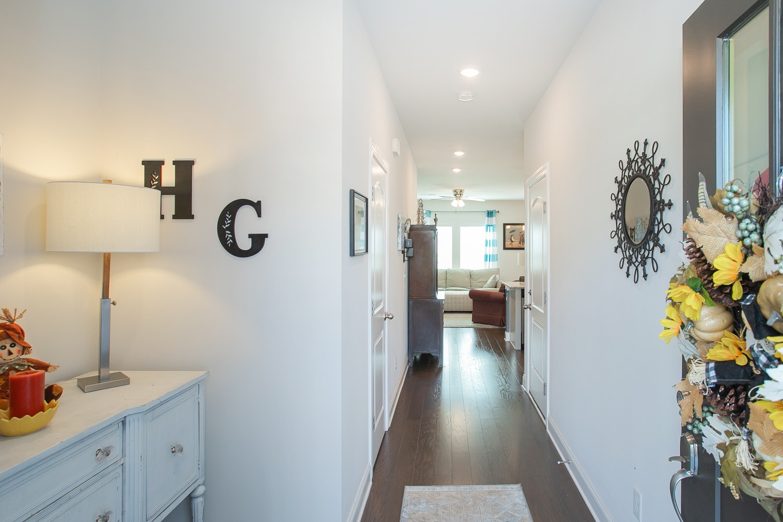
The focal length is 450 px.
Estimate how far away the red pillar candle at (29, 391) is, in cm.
122.7
